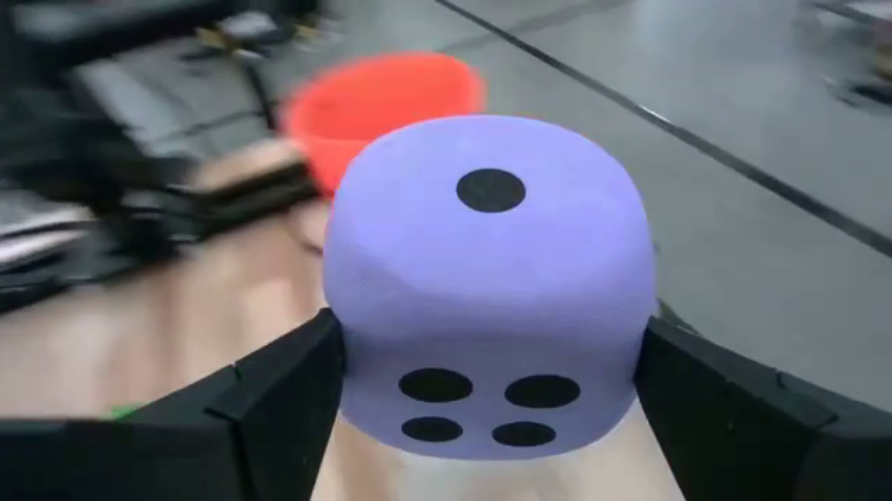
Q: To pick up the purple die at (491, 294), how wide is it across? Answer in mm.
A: 73 mm.
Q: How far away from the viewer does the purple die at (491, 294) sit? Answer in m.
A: 0.089 m.
